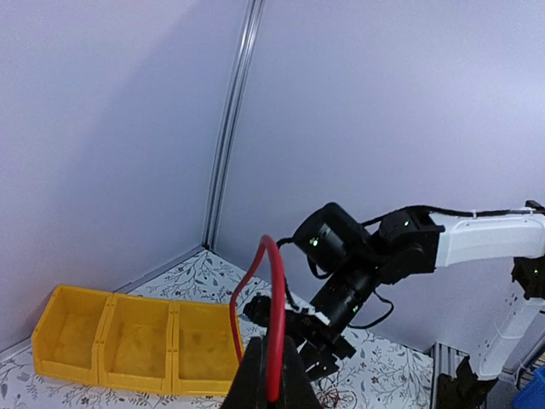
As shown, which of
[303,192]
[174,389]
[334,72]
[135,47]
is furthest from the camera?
[303,192]

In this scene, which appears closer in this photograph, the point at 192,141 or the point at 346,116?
the point at 346,116

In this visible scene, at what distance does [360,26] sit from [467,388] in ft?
2.554

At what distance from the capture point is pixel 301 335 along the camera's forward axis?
30.7 cm

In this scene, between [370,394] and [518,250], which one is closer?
[518,250]

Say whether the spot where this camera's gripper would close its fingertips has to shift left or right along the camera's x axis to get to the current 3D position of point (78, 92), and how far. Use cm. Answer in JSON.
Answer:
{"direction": "left", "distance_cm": 30.3}

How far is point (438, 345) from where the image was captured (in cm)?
62.4

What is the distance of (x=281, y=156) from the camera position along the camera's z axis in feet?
2.371

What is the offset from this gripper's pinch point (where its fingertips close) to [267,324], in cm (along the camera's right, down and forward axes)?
(-0.2, 7.1, 17.8)

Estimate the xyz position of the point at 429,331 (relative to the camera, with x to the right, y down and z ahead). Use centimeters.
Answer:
(42.6, 34.8, 64.1)

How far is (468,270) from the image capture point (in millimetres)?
568

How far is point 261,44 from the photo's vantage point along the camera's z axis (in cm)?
67.2

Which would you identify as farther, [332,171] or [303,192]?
[303,192]

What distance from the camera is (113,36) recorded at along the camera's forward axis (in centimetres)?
38.0

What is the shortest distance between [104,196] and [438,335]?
866 mm

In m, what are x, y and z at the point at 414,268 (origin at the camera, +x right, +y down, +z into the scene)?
(0.167, 0.079, 0.302)

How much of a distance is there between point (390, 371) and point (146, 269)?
63.7 cm

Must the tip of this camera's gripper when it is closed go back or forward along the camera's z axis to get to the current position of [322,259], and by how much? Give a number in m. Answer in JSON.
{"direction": "forward", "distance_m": 0.239}

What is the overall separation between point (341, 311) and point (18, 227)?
499mm

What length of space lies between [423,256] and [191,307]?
1.373 feet

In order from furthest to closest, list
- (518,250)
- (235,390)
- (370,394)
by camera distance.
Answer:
1. (370,394)
2. (518,250)
3. (235,390)

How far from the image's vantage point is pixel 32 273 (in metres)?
0.387

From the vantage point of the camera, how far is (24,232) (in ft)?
1.169

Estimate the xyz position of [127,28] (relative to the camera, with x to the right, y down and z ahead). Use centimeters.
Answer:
(-24.2, -29.2, 39.4)

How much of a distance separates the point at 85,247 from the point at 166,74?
1.242 ft

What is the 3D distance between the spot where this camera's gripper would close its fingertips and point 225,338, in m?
0.516

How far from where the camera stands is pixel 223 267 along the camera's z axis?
771 millimetres
